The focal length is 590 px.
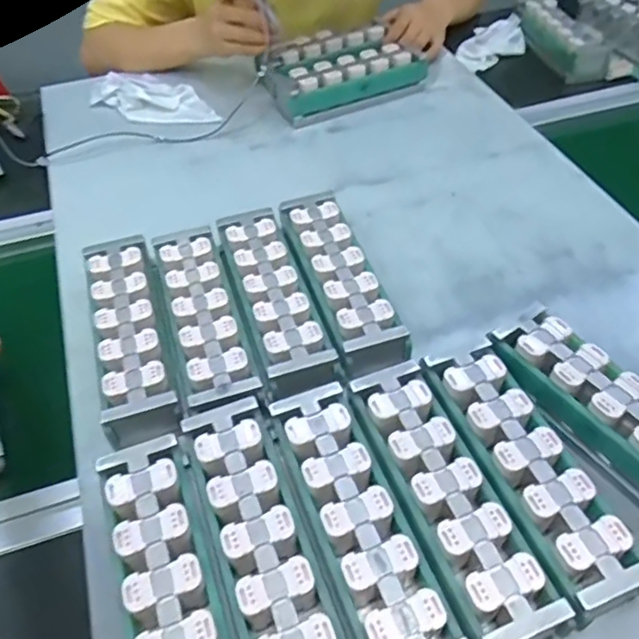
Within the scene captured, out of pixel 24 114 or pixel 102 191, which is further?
pixel 24 114

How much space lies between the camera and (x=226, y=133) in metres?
0.723

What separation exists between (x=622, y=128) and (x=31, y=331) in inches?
43.74

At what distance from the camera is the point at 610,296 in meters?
0.529

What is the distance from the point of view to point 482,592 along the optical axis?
1.064 ft

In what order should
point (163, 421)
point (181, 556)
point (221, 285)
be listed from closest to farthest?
point (181, 556) → point (163, 421) → point (221, 285)

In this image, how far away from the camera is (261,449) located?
393mm

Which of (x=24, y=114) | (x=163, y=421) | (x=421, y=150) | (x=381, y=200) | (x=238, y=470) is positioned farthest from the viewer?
(x=24, y=114)

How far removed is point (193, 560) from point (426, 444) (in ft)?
0.531

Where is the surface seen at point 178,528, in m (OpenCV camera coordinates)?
(-0.086, 0.127, 0.357)

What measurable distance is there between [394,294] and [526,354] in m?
0.143

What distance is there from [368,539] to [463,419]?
0.363 ft

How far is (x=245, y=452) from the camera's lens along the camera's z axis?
389mm

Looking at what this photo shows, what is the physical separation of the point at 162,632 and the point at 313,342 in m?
0.215

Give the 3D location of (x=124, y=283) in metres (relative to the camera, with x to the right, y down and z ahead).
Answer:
(-0.164, -0.030, 0.494)

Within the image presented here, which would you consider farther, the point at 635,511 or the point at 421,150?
the point at 421,150

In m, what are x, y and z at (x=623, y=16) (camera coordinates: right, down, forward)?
(0.453, -0.452, 0.874)

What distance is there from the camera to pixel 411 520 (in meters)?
0.362

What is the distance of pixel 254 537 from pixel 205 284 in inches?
8.74

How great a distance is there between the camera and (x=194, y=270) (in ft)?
1.652

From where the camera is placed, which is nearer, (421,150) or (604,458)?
(604,458)

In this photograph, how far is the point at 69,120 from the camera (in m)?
0.760

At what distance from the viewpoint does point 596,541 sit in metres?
0.341
